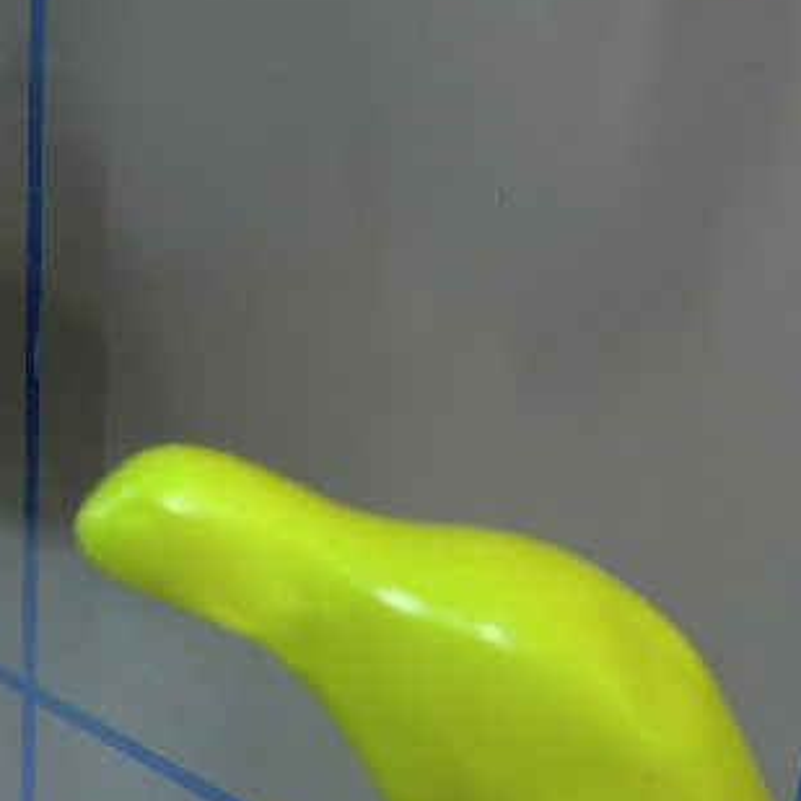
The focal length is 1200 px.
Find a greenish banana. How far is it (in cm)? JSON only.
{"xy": [548, 734], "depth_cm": 14.4}
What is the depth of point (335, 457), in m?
0.49
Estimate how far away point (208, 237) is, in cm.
50.2
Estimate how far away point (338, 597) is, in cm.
17.4
